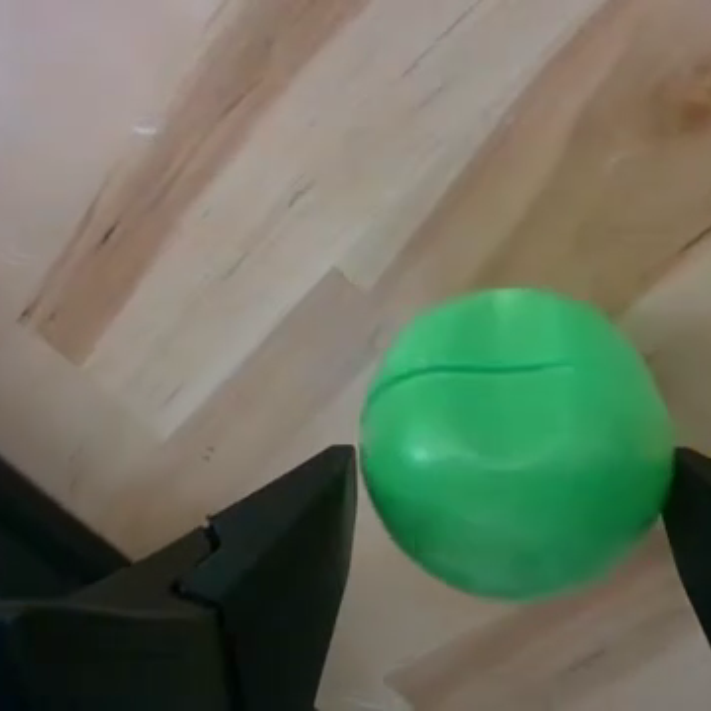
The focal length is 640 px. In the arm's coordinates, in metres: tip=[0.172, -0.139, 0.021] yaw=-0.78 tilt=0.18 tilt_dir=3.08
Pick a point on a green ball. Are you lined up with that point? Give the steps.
Green ball: at (514, 439)
Spot straight below the gripper: (511, 473)
Gap right in the image ≈ 0.001 m
Gap up in the image ≈ 0.018 m
Image right, in the arm's axes = (cos(yaw), sin(yaw)) = (cos(-0.78), sin(-0.78)) = (0.711, -0.703)
Image up, in the arm's axes = (-sin(yaw), cos(yaw)) = (0.703, 0.711)
Move = gap right * image right + gap up * image up = 0.001 * (0.711, -0.703) + 0.018 * (0.703, 0.711) = (0.013, 0.012) m
New position = tip + move = (0.172, -0.139) + (0.013, 0.012) = (0.185, -0.127) m
Length of the move = sqrt(0.013^2 + 0.012^2) = 0.018 m
Lined up (within 0.02 m)? 0.018 < 0.02, so yes
